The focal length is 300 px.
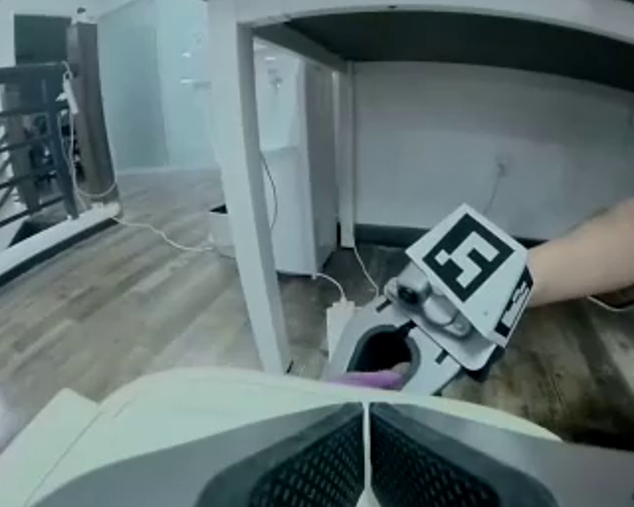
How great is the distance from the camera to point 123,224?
5.885 ft

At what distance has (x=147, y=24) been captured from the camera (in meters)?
3.032

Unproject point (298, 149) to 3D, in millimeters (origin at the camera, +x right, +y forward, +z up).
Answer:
(-59, 865, 306)

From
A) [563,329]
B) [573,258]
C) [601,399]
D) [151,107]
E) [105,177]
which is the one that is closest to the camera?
[573,258]

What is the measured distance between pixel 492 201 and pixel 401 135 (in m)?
0.433

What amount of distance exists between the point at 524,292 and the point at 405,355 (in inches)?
4.29

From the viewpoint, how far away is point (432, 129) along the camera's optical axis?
3.266 feet

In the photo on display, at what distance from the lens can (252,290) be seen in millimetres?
558

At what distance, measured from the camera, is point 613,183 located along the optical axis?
2.664 ft

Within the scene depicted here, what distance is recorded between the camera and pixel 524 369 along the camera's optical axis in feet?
1.918

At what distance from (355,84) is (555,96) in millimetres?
725

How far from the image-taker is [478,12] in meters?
0.278

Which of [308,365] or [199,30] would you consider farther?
[199,30]

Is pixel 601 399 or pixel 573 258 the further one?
pixel 601 399

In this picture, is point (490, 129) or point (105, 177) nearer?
point (490, 129)

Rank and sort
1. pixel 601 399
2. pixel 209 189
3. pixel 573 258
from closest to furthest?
pixel 573 258
pixel 601 399
pixel 209 189

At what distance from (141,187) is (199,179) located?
23.25 inches

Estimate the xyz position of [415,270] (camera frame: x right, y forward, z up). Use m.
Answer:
(0.075, 0.222, -0.013)

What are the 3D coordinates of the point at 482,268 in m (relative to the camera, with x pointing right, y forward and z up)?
(0.111, 0.183, -0.010)

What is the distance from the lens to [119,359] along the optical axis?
73.0cm

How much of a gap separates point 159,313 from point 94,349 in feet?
0.736

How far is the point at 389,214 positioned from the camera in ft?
3.911

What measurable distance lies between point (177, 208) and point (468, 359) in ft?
6.940
